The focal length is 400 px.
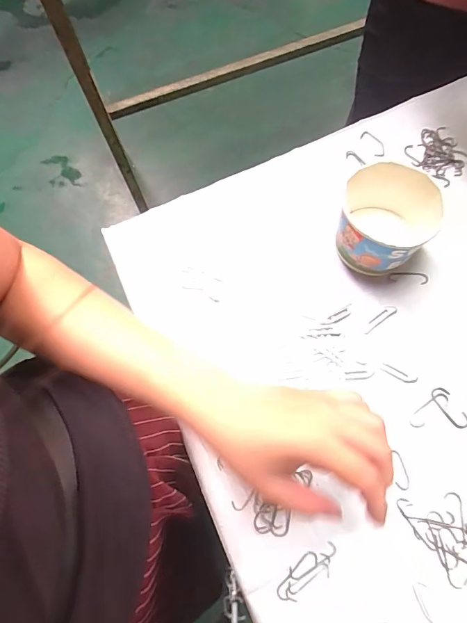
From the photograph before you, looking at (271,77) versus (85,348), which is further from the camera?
(271,77)

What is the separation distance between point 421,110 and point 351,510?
47.0 centimetres

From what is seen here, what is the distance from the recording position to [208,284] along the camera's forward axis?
0.427m

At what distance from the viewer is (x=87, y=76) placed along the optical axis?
0.847m

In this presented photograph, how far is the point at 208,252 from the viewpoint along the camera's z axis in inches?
17.51

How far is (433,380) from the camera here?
14.91 inches

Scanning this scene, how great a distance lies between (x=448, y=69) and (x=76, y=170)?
4.280ft

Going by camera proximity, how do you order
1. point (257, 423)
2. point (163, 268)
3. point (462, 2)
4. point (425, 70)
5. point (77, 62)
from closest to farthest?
point (257, 423), point (163, 268), point (462, 2), point (425, 70), point (77, 62)

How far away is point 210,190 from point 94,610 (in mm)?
408

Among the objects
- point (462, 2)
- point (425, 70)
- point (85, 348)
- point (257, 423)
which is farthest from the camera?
point (425, 70)

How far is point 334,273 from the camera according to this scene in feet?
1.398

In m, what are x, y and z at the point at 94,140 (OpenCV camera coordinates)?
(-0.575, -0.708, 1.648)

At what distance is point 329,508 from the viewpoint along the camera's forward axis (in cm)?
24.8

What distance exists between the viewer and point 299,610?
1.044 ft

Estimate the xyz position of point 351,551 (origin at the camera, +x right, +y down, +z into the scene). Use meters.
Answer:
(0.098, 0.200, 0.330)

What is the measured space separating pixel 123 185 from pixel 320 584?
4.883ft

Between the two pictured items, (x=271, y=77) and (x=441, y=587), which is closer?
(x=441, y=587)

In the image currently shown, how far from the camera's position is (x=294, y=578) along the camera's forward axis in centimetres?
32.6

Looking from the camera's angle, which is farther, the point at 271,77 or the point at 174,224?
the point at 271,77

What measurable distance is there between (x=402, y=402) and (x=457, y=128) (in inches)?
13.82

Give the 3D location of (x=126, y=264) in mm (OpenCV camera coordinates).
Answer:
(-119, -52, 442)

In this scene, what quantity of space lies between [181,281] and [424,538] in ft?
1.069

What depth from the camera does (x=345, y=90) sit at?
1.562 m
